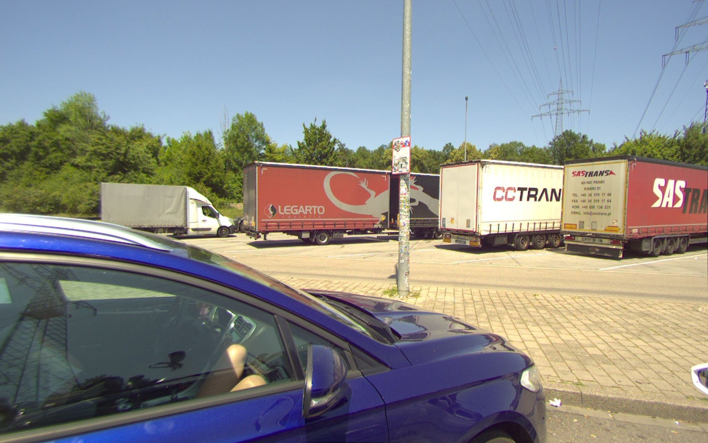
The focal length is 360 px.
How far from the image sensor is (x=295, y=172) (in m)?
18.2

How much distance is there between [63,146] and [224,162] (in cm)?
1799

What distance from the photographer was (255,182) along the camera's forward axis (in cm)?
1727

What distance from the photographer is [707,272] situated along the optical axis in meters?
11.3

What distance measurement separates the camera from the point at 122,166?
3763 centimetres

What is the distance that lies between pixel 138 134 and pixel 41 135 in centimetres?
908

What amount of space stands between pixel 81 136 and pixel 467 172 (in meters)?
46.2

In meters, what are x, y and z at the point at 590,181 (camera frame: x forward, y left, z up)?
(15.22, -9.80, 1.70)

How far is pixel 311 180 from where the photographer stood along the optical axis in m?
18.6

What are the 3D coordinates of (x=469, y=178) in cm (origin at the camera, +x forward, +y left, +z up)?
(1612, -500, 196)

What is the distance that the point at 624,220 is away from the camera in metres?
14.5

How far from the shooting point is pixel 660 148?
36.7 meters

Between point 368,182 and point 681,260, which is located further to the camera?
point 368,182

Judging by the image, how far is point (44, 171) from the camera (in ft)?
126

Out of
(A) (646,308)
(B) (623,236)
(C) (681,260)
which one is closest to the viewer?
(A) (646,308)

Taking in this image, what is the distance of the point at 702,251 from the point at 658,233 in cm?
256

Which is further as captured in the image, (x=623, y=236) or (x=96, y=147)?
(x=96, y=147)

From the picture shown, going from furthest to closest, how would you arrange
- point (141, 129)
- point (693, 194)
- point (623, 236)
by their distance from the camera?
point (141, 129)
point (693, 194)
point (623, 236)

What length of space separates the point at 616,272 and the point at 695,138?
36.9 m

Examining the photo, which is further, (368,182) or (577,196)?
(368,182)

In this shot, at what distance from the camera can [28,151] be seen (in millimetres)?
38699

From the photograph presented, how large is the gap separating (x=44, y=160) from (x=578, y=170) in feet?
159

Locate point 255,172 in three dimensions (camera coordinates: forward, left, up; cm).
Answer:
(1724, 480, 233)
